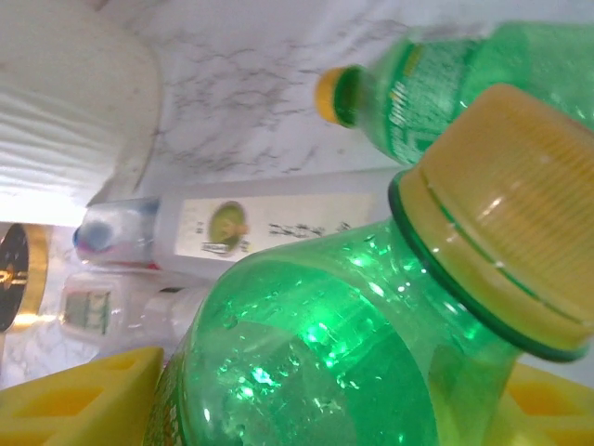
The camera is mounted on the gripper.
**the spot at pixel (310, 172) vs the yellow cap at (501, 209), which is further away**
spot at pixel (310, 172)

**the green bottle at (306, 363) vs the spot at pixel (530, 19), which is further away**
spot at pixel (530, 19)

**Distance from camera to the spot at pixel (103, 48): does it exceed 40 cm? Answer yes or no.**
No.

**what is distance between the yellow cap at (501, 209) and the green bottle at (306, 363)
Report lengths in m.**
0.040

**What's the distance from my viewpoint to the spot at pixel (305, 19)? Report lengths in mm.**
258

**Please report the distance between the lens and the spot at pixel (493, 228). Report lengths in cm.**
5.7

